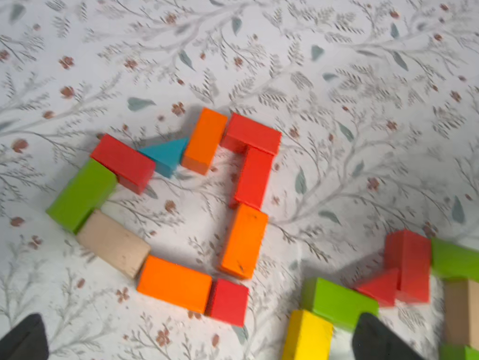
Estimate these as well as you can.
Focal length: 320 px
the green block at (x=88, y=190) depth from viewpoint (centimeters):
28.6
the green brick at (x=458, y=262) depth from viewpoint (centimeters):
31.5
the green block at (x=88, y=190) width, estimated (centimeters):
3.3
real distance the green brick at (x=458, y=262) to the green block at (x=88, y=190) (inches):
14.5
